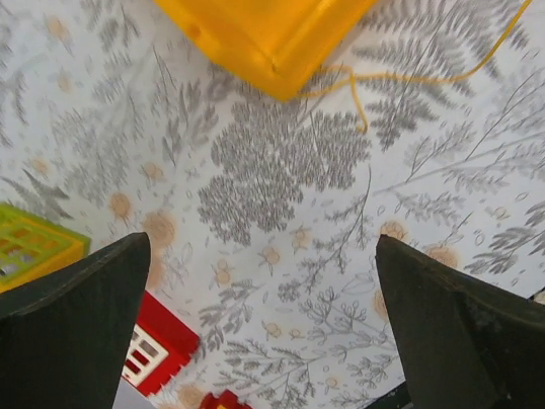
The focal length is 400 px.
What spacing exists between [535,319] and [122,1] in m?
0.311

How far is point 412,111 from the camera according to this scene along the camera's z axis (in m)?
0.263

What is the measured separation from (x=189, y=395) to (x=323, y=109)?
0.963ft

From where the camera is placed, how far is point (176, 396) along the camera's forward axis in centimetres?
38.5

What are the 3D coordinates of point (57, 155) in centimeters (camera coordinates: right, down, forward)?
(-18.3, -4.2, 33.3)

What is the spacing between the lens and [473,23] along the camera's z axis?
0.790ft

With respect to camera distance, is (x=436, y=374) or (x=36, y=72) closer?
(x=436, y=374)

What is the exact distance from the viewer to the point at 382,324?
0.315 meters

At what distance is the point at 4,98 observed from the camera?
1.075 feet

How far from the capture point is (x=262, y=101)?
0.282 meters

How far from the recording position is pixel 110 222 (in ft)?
1.120

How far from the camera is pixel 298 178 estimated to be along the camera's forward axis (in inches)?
11.57

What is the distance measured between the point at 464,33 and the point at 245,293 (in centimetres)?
24.5

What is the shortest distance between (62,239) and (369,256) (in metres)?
0.255

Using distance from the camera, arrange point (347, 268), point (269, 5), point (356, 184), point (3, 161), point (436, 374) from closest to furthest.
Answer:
point (436, 374) < point (269, 5) < point (356, 184) < point (347, 268) < point (3, 161)

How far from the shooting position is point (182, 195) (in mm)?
319

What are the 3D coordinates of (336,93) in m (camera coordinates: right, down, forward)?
(0.044, -0.076, 0.270)

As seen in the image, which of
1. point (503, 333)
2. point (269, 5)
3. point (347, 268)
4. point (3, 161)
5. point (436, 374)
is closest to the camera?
point (503, 333)

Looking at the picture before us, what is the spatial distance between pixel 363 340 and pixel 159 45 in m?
0.277

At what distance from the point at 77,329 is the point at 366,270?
24.1cm

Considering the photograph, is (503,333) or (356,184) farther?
(356,184)

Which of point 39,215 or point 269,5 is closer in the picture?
point 269,5

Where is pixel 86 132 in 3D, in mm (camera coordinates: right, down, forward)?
(-152, -59, 320)
